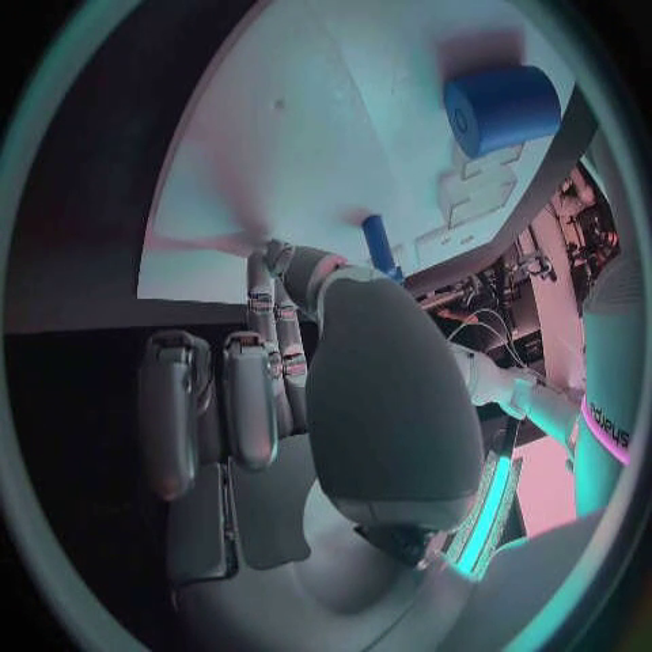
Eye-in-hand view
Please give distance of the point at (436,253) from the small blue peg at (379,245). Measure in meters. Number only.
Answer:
0.182
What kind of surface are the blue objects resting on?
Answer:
A flat, pale white surface
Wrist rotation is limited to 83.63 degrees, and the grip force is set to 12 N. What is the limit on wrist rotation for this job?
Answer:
83.63 degrees
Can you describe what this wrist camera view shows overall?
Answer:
A grey robotic hand with jointed fingers and a large thumb fills much of the round, fisheye-style view. Beyond it is a pale flat surface with blue cylindrical objects and some clear or whitish pieces on it. On the right are parts of a robot with teal and pink lighting, plus a cluttered background with cables.
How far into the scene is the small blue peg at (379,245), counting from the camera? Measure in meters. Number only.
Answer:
0.120
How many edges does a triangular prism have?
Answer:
A triangular prism has nine edges.
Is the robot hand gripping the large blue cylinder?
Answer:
No, the large blue cylinder is resting apart from the hand.
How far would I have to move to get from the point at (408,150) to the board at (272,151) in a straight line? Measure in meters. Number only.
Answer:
0.078
